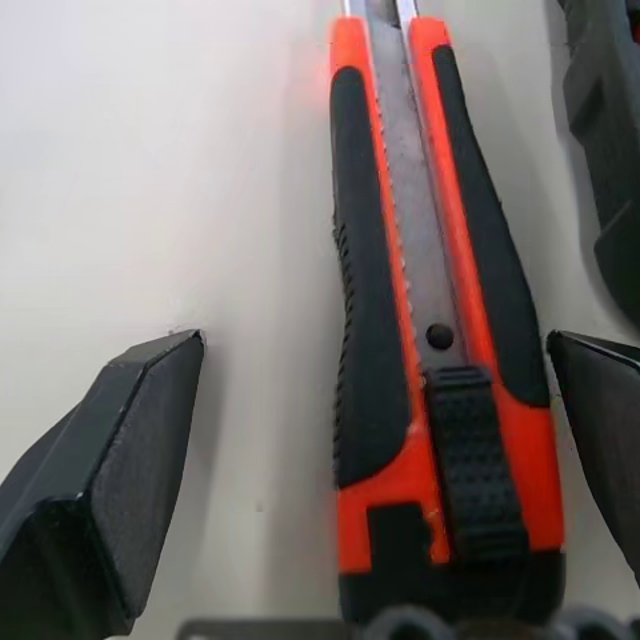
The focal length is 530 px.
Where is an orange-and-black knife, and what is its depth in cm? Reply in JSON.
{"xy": [448, 476], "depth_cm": 7.9}
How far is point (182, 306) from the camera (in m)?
0.107
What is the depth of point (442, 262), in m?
0.101
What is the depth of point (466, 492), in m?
0.077
